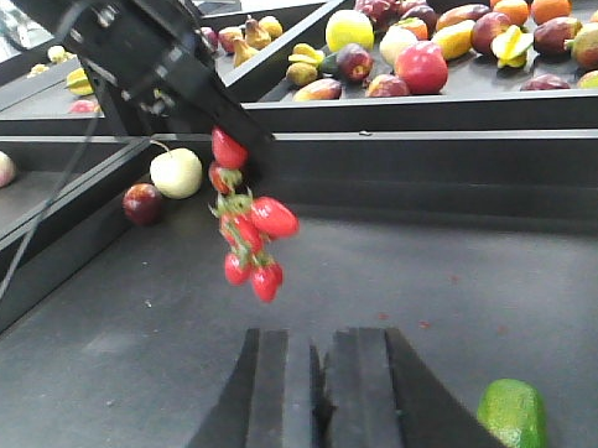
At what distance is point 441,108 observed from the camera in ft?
2.97

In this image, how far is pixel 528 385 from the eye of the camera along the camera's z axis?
0.47 m

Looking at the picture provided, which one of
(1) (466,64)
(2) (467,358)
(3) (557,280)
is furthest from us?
(1) (466,64)

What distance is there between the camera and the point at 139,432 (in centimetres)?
59.1

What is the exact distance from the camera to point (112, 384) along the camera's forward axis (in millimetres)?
660

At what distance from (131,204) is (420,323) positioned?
0.50 m

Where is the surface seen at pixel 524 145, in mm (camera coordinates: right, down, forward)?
(284, -99, 762)

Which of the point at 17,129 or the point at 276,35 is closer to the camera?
the point at 17,129

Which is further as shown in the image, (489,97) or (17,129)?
(17,129)

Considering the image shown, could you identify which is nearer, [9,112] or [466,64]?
[466,64]

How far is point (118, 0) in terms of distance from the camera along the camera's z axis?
0.45 meters

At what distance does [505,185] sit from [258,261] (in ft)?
1.39

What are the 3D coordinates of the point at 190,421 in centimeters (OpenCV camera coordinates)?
(-10.2, 18.6, 58.6)

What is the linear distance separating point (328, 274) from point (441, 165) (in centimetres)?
23.6

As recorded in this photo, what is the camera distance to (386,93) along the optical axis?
101.3cm

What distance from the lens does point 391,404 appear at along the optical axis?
0.304 feet

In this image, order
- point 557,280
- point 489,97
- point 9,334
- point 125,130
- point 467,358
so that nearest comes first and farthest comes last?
point 467,358 < point 557,280 < point 9,334 < point 489,97 < point 125,130

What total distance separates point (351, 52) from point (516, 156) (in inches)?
21.34

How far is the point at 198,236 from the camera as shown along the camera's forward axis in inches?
35.00

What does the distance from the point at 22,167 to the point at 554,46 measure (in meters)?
1.07

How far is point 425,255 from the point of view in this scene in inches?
28.23

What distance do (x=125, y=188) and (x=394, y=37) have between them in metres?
0.61

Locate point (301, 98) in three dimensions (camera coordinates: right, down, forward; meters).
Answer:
(0.004, -0.232, 1.118)
